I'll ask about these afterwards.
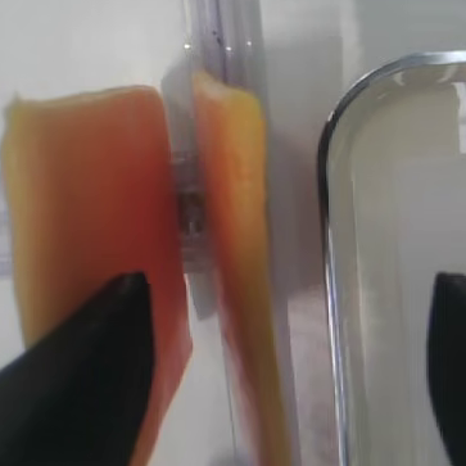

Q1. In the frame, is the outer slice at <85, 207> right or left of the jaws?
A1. left

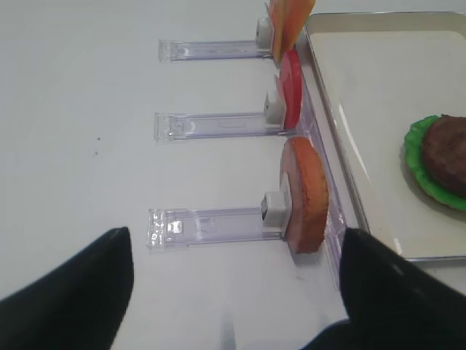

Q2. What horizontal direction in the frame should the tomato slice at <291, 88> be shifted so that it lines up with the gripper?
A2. left

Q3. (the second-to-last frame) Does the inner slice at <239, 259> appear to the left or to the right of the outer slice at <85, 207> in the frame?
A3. right

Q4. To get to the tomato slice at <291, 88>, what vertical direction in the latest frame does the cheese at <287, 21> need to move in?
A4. down

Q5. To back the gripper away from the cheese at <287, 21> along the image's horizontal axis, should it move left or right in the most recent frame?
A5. left

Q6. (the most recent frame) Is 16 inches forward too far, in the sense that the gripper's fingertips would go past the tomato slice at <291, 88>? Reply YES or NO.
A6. YES

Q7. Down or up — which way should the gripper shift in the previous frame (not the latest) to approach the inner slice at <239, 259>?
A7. up

